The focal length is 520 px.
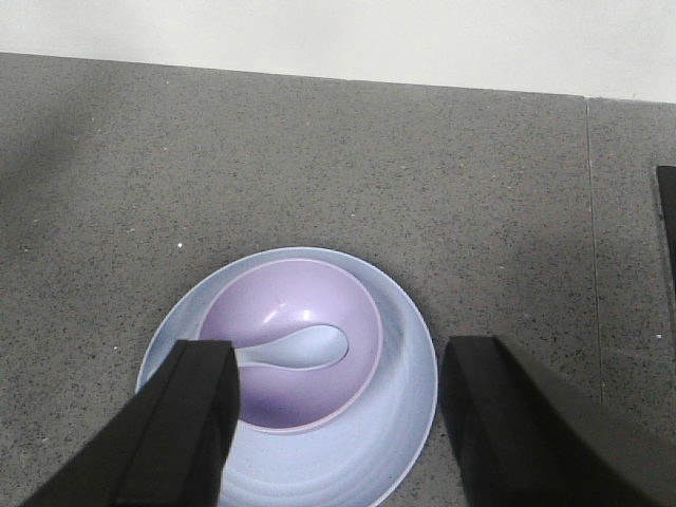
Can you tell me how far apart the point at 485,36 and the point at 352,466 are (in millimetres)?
443

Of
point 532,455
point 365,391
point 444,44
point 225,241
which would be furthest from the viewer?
point 444,44

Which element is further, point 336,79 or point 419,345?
point 336,79

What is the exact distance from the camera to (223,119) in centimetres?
61.3

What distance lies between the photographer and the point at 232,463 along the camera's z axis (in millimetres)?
365

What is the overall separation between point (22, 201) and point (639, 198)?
2.018 feet

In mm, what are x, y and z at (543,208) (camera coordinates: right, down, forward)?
(189, -28, 494)

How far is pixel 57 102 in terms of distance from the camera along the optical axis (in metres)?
0.66

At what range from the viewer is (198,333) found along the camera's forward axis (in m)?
0.37

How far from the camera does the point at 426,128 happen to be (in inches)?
22.57

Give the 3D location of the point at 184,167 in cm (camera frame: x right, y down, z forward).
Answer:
(-16.8, -7.8, 56.9)

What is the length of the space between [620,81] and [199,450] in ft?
2.01

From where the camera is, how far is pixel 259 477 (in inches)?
14.13

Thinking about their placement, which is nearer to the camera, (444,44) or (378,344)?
(378,344)

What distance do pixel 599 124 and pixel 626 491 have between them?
566 mm

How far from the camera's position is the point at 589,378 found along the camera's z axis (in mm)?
392

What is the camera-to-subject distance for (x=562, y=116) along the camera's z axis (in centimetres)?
56.8

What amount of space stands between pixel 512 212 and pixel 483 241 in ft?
0.15

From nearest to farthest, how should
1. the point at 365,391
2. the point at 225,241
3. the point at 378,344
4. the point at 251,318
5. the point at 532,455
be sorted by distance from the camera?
the point at 532,455 → the point at 378,344 → the point at 365,391 → the point at 251,318 → the point at 225,241

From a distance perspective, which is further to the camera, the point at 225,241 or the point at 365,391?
the point at 225,241

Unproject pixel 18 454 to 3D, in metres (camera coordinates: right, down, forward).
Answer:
(-0.237, 0.159, 0.390)

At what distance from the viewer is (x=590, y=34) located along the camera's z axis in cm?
53.2

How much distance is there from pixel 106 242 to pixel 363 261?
25.9cm
